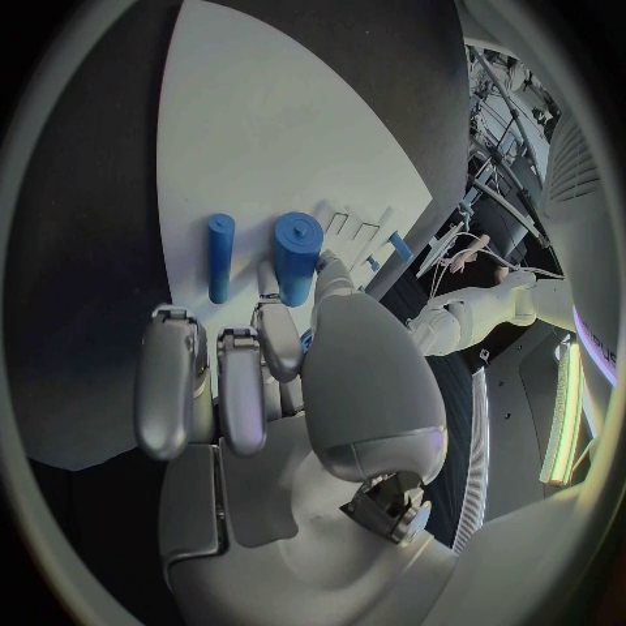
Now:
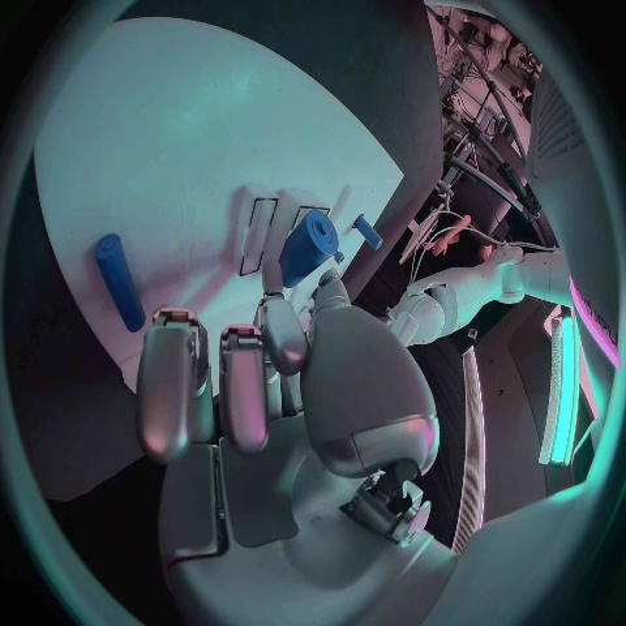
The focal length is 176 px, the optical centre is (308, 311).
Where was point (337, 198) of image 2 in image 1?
[380, 217]
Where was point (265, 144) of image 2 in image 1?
[346, 170]
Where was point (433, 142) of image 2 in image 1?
[459, 170]
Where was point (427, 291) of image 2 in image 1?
[446, 306]
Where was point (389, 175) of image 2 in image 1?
[421, 198]
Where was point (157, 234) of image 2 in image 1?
[258, 223]
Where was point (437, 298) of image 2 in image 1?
[455, 313]
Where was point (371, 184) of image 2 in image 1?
[406, 206]
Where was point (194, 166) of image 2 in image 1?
[299, 177]
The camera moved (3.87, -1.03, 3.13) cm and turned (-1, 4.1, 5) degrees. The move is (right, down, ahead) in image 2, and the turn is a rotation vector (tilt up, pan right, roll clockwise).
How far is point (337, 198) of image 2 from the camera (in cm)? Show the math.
Match in image 1: (380, 217)
Lens distortion: too large to triangulate
Estimated depth ≈ 17.2 cm
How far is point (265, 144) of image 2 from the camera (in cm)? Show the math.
Match in image 1: (346, 170)
Lens distortion: too large to triangulate
Estimated depth ≈ 8.5 cm
